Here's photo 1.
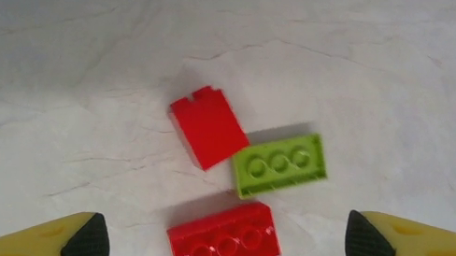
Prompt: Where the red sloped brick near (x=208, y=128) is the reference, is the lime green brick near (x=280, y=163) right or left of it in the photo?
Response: Right.

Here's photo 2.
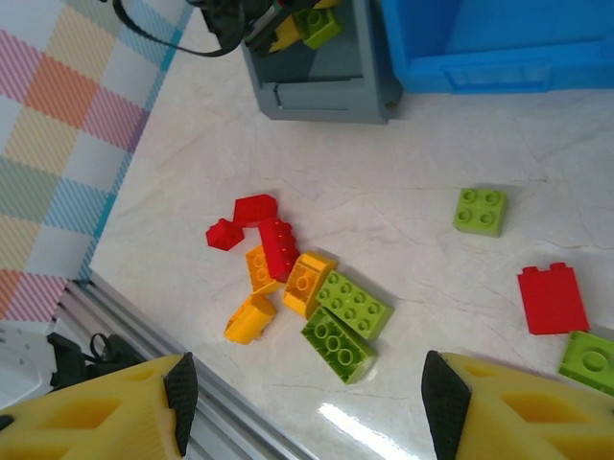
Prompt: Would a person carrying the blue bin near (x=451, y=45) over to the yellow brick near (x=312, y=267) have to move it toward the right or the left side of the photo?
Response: Left.

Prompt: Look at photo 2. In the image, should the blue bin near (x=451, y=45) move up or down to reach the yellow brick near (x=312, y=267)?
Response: Down.

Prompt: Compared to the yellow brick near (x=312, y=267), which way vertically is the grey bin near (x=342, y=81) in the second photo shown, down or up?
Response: Up.

